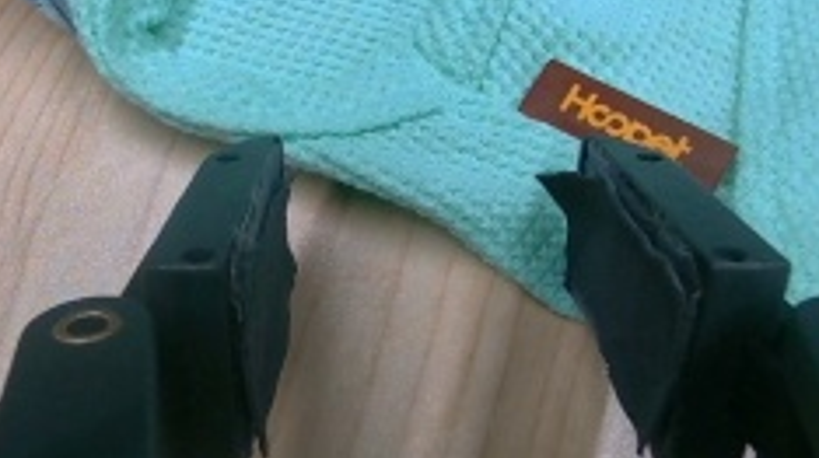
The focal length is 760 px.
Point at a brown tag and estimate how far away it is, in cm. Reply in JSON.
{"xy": [628, 120], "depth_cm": 10.4}
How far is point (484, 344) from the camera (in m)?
0.104
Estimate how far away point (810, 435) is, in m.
0.057
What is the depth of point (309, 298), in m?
0.106
